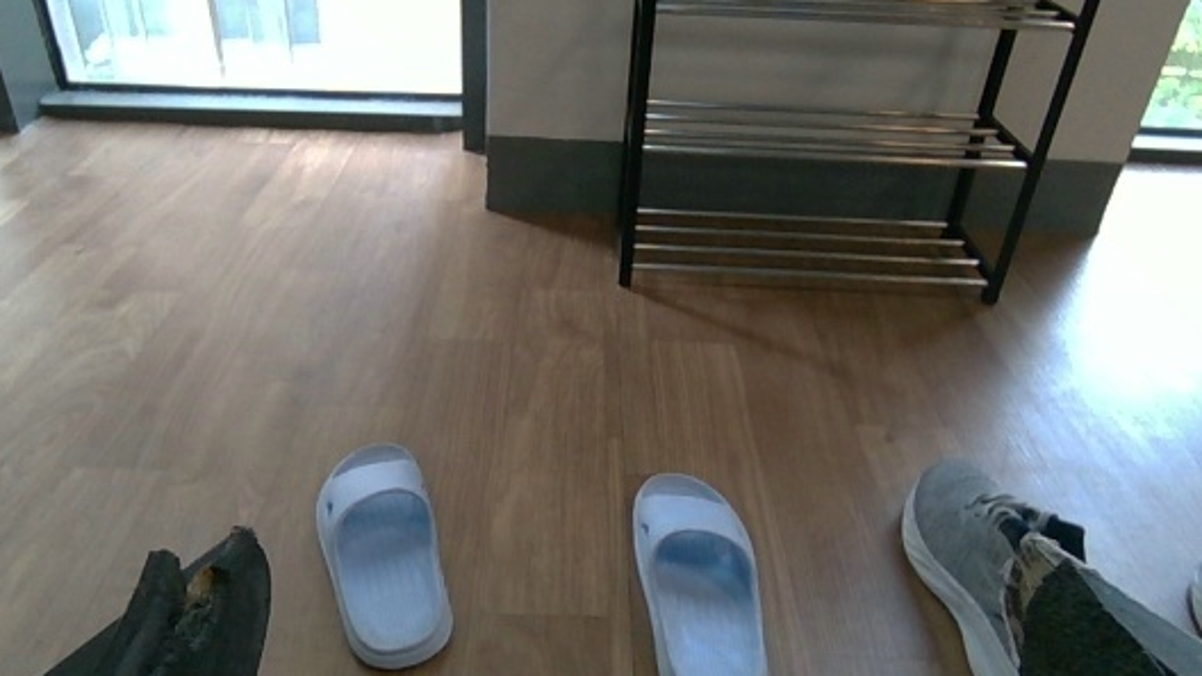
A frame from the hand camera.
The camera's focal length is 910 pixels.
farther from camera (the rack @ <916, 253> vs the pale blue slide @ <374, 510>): The rack.
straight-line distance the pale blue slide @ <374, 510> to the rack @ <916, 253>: 34.3 inches.
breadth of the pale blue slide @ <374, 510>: 3.4 inches.
